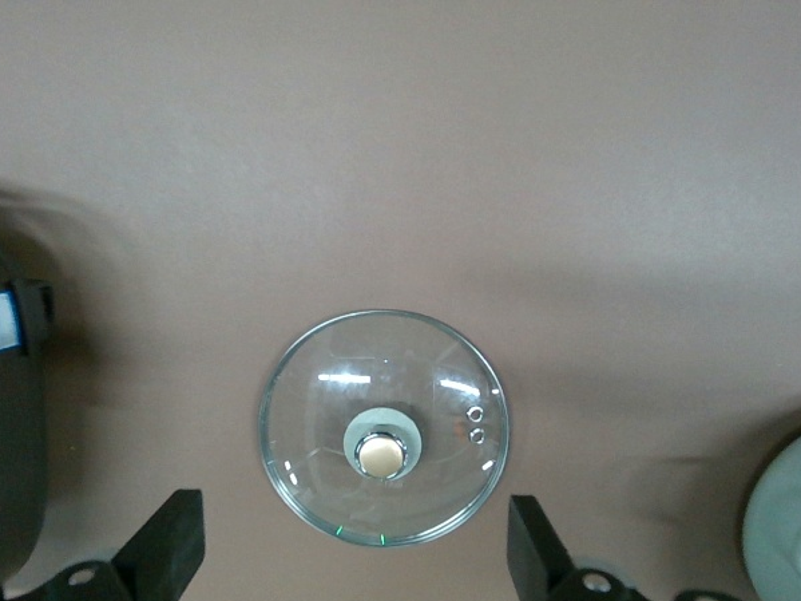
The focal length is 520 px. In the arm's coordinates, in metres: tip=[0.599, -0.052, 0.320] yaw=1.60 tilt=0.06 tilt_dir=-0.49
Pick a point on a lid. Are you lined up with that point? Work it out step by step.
Lid: pixel (387, 424)
Spot straight below the gripper: (389, 344)
Offset right in the picture ≈ -0.002 m
Offset up in the picture ≈ -0.066 m
Picture right, in the arm's axes = (cos(yaw), sin(yaw)) = (cos(1.60), sin(1.60)) = (-0.029, 1.000)
Picture up, in the arm's axes = (-sin(yaw), cos(yaw)) = (-1.000, -0.029)
Move = offset right × picture right + offset up × picture up = -0.002 × (-0.029, 1.000) + (-0.066) × (-1.000, -0.029) = (0.066, 0.000) m
New position = tip + move = (0.599, -0.052) + (0.066, 0.000) = (0.665, -0.052) m
Length of the move = √(0.066² + 0.000²) = 0.066 m
Lined up (within 0.02 m)? 0.066 ≥ 0.02, so no
